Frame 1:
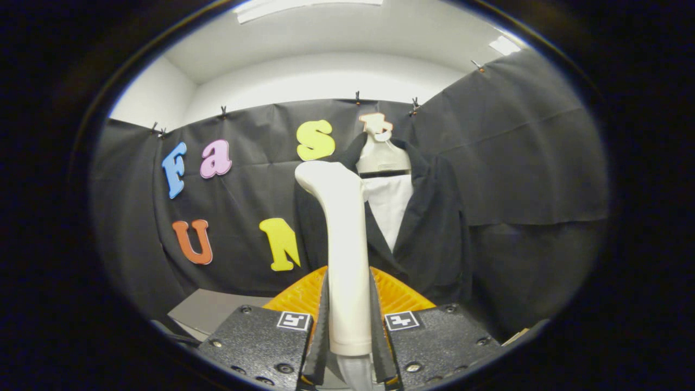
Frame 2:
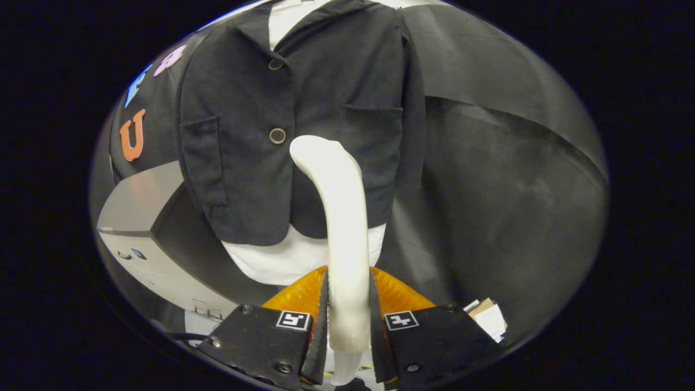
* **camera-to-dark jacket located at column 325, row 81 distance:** 0.18 m
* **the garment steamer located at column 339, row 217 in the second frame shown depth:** 0.13 m
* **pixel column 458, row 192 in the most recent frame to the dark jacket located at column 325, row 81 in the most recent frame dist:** 0.50 m
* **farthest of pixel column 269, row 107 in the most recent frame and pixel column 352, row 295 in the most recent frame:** Pixel column 269, row 107 in the most recent frame
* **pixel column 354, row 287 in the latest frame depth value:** 0.10 m
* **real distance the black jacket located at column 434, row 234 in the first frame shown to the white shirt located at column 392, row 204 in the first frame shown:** 0.13 m
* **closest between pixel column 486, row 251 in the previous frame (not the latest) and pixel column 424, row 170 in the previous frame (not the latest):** Pixel column 424, row 170 in the previous frame (not the latest)
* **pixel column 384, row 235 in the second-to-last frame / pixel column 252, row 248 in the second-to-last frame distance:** 0.69 m
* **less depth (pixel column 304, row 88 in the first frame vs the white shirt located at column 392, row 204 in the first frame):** The white shirt located at column 392, row 204 in the first frame
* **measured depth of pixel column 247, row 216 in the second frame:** 0.23 m
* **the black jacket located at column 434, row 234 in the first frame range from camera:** 0.35 m
